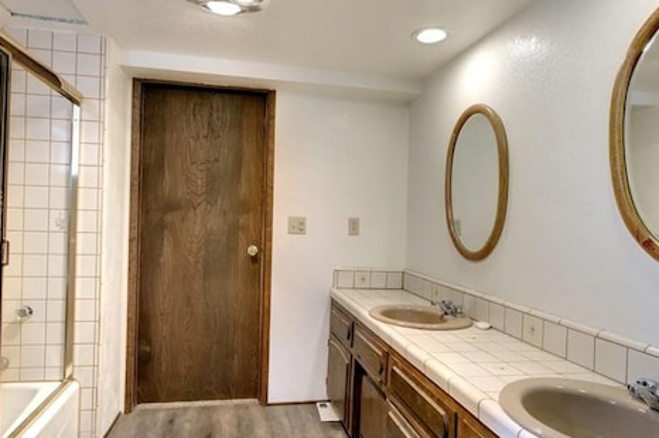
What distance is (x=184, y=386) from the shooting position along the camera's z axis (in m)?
2.48

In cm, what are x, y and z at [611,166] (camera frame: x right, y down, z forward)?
(85, -16, 123)

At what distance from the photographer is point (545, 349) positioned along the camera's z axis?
1435 millimetres

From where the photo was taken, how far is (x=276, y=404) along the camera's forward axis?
2520 millimetres

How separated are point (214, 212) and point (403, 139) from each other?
4.56ft

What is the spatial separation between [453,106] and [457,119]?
0.31 ft

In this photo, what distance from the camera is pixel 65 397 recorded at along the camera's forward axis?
1830mm

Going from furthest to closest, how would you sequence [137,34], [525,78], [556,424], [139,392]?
[139,392] > [137,34] > [525,78] > [556,424]

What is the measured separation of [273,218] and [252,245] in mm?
249

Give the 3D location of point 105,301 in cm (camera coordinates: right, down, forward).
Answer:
(-121, 45, 201)

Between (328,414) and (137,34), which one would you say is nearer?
(137,34)

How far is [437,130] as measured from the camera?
233cm

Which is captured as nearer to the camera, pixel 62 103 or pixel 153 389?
pixel 62 103

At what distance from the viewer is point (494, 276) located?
1.76m

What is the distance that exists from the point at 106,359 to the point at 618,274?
2.33 meters

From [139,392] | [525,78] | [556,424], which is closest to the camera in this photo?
[556,424]

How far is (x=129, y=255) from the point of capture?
232 cm

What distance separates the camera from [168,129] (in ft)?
7.99

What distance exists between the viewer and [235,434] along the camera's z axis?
2.17 metres

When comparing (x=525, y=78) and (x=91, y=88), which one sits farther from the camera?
(x=91, y=88)

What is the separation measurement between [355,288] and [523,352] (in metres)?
1.30

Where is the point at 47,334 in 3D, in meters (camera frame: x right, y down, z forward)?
(-1.47, 0.60, 1.91)

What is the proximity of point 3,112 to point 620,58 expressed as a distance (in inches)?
88.0
